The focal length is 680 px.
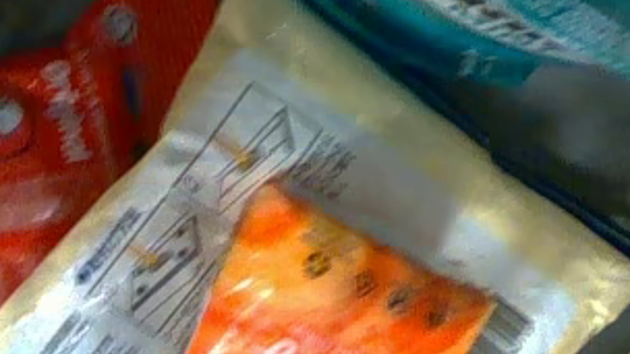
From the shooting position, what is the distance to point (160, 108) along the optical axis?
16.3cm

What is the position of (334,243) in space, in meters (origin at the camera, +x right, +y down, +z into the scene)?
(0.004, 0.013, 0.130)

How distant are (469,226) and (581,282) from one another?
0.034 meters

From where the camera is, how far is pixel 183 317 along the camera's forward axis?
15.4 centimetres

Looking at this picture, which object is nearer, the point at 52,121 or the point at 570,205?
the point at 52,121

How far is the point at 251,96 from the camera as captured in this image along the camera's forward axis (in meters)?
0.147

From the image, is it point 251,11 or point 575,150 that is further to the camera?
point 575,150

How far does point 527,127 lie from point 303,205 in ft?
0.258

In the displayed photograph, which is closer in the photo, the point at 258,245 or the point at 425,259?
the point at 258,245

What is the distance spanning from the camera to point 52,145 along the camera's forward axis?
6.10 inches

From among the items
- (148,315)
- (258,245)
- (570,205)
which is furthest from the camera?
(570,205)

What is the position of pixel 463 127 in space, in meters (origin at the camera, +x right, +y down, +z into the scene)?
(0.036, -0.012, 0.163)

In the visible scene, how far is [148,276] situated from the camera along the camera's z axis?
0.152 metres

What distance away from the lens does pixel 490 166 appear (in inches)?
6.27

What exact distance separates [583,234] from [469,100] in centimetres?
4.5

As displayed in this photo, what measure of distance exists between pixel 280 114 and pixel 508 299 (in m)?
0.070

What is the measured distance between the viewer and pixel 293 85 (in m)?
0.148

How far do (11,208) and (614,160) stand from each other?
15.5cm

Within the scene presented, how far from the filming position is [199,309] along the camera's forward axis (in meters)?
0.152

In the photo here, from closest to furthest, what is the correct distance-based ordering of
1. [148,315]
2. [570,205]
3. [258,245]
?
[258,245], [148,315], [570,205]

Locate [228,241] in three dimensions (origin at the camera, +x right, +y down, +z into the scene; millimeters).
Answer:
(-19, 14, 147)

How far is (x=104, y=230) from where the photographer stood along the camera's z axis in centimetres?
15.2

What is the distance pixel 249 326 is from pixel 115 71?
0.068 meters
